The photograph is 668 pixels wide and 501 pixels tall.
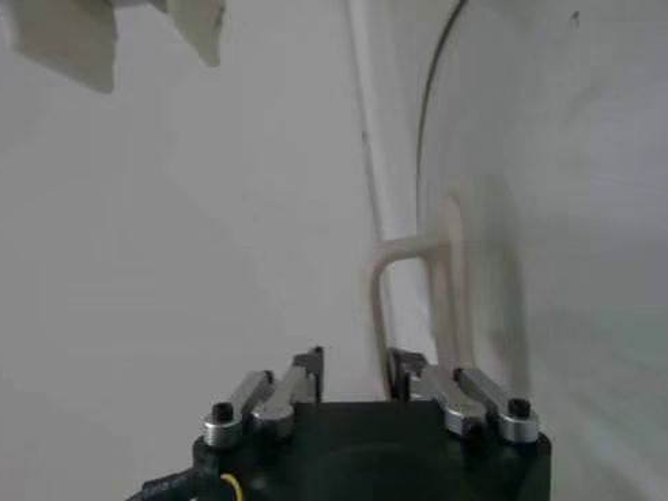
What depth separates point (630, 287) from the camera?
0.145m

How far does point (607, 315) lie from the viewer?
0.157 m

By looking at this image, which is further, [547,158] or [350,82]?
[350,82]

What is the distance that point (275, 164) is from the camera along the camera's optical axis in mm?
554

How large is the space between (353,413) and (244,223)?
1.394ft

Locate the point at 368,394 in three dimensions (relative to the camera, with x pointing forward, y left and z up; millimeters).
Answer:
(618, -47, -198)

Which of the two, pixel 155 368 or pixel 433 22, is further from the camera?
pixel 155 368

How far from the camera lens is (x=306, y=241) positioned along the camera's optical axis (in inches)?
22.59

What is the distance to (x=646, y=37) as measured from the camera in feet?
0.408

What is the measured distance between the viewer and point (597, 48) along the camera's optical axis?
142 mm

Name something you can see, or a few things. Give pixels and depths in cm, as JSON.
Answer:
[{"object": "pale handle", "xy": [416, 294], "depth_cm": 44.7}]

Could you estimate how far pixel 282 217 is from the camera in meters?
0.566

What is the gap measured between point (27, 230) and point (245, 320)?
0.284 metres

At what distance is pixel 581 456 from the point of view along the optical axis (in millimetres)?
190

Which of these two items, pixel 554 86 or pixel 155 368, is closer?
pixel 554 86

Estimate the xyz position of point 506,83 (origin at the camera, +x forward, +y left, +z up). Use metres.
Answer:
(0.198, -0.076, 0.073)

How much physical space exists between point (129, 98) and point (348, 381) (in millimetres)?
450

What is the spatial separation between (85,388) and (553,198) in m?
0.606
